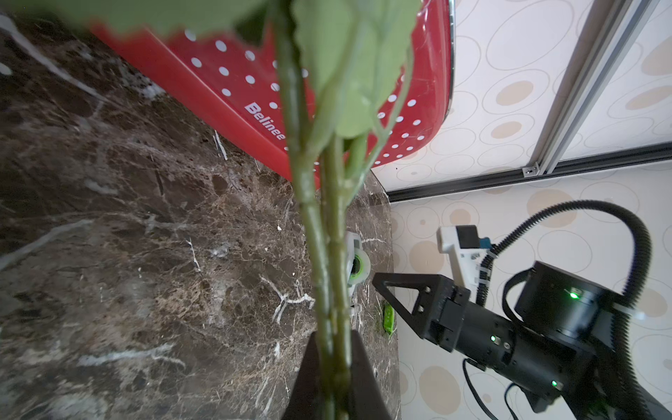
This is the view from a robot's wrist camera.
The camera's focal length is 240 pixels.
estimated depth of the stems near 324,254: 0.06 m
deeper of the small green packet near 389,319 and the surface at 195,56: The small green packet near 389,319
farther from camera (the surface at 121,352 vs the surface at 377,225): The surface at 377,225
